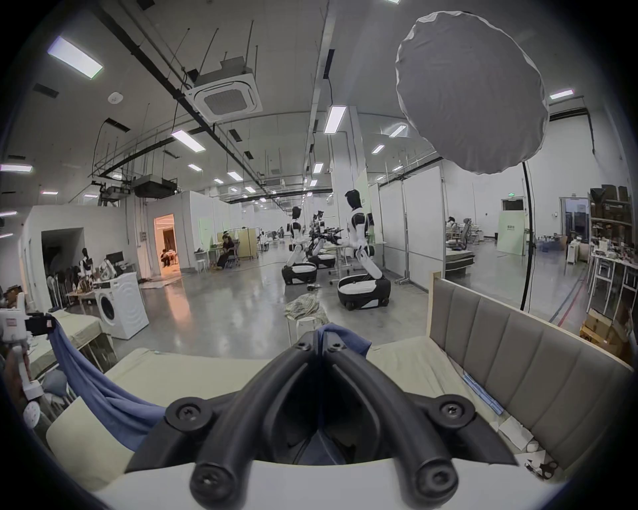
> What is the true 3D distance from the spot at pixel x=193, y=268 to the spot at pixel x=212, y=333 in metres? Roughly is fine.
5.4
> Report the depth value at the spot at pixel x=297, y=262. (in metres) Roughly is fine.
4.2
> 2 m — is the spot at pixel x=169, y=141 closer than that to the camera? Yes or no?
no
